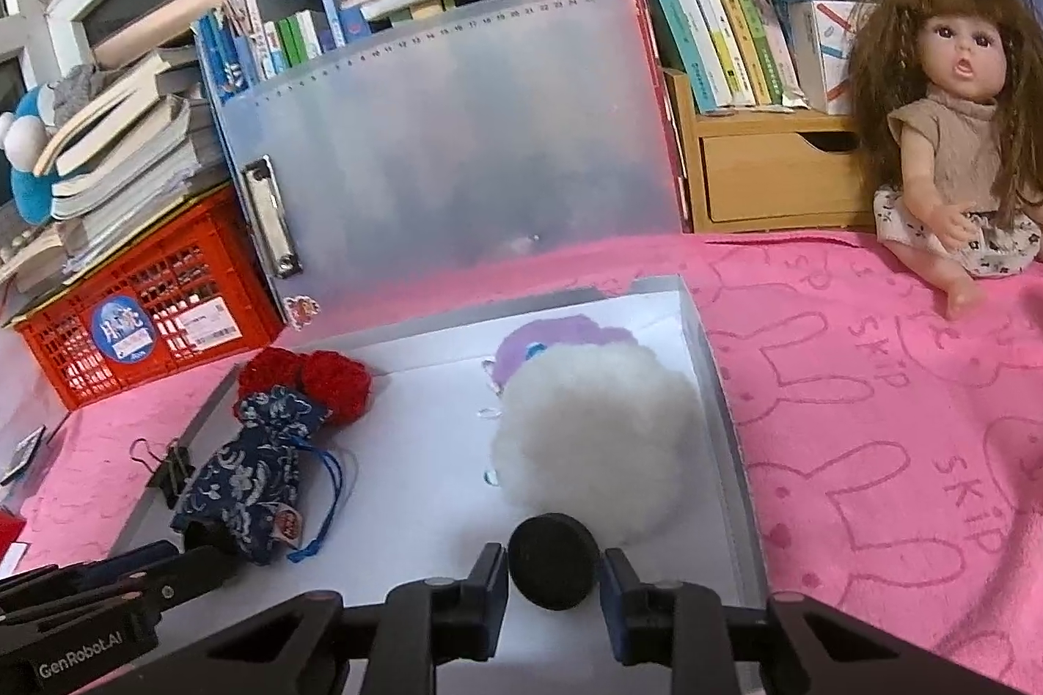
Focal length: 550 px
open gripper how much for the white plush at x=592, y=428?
0.068m
